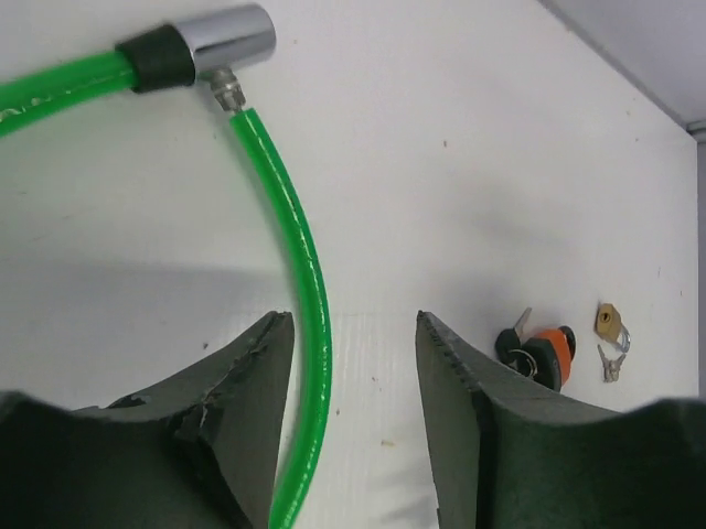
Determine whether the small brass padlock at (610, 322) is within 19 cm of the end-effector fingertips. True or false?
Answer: false
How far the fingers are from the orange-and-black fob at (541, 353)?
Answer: ~206 mm
